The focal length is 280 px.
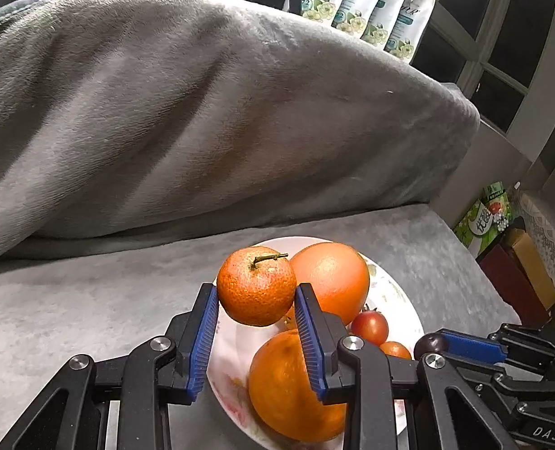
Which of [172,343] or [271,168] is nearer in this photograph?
[172,343]

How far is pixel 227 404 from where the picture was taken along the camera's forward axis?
0.413ft

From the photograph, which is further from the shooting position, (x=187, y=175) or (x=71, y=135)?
(x=187, y=175)

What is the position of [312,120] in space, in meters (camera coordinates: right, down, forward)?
(0.029, -0.082, 0.208)

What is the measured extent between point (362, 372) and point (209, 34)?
17.4 centimetres

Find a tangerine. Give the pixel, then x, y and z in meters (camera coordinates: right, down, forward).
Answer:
(255, 293), at (-0.009, 0.028, 0.110)

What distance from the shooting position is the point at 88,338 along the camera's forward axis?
144 millimetres

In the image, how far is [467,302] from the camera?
0.289 metres

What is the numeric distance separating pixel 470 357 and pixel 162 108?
0.252 meters

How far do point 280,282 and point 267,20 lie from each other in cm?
15.7

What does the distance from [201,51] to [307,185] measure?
166mm

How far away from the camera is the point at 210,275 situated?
21.6cm

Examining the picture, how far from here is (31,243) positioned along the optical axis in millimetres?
159

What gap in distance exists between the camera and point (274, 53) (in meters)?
0.151

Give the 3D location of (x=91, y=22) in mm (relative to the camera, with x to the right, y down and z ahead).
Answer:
(-98, -110, 94)

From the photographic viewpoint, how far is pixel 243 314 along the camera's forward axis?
0.366 feet

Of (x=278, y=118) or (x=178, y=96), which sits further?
(x=278, y=118)

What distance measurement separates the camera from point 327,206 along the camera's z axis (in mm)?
310
